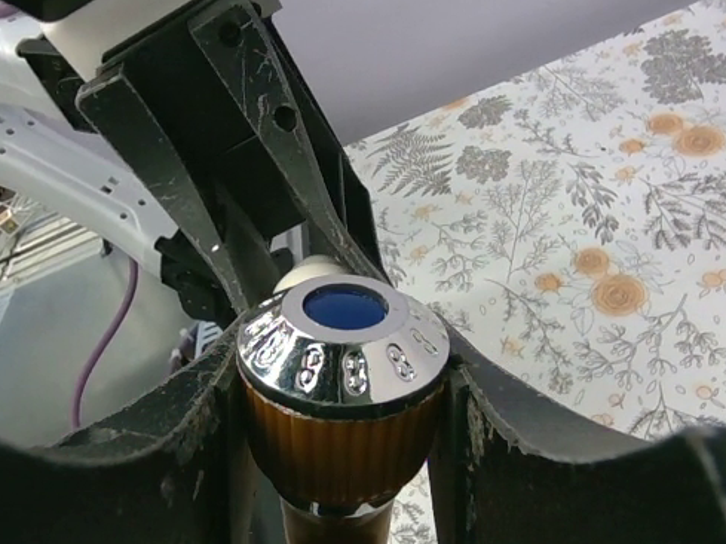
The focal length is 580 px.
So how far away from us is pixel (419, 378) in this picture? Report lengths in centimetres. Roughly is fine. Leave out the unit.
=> 10
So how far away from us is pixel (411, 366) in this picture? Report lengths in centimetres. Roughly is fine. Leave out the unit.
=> 10
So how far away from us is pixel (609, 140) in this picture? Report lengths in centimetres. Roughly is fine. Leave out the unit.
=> 56
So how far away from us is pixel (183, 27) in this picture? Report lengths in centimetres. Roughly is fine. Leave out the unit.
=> 19
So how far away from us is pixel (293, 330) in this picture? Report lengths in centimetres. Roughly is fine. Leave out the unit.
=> 10
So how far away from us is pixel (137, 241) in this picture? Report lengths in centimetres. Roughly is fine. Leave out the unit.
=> 47
